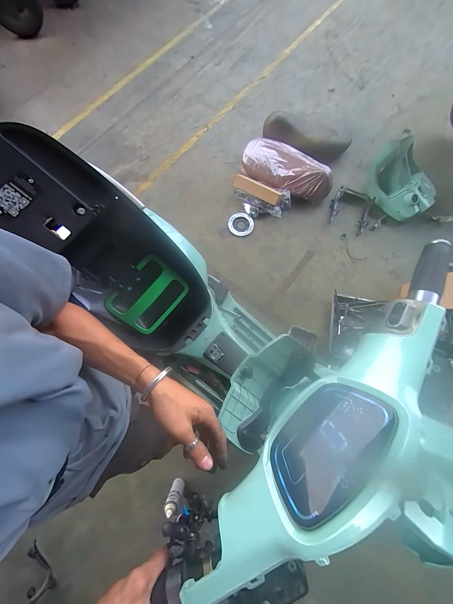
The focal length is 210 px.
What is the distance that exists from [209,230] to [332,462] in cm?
143.7

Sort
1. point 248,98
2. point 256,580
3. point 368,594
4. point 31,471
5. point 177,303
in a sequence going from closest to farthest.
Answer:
point 256,580, point 31,471, point 177,303, point 368,594, point 248,98

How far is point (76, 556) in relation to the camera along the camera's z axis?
1.025 m

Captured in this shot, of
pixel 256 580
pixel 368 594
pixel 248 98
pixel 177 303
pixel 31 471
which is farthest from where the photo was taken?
pixel 248 98

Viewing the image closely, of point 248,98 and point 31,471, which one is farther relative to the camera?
point 248,98

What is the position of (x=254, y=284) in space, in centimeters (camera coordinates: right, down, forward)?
(18.4, -11.8, 141.6)

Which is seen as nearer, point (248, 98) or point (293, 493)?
point (293, 493)

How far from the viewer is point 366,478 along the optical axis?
7.70 inches

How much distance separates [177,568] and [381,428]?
0.932 feet

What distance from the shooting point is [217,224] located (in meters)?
1.468

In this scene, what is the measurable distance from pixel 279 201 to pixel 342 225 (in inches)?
18.76

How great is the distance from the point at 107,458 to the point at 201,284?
16.98 inches

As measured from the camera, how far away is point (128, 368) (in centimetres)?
32.6

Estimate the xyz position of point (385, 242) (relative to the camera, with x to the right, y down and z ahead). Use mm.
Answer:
(1076, -400, 1451)

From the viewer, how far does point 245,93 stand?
5.335 ft

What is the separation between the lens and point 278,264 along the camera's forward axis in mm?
1419

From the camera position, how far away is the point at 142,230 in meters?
0.477

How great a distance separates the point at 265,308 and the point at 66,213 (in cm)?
116.0

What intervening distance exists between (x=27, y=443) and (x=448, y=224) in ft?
7.456

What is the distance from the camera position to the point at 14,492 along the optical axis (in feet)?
0.792

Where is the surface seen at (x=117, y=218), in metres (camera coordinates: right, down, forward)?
(-0.225, -0.172, 0.444)

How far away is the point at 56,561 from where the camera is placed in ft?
3.311

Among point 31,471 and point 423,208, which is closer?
point 31,471
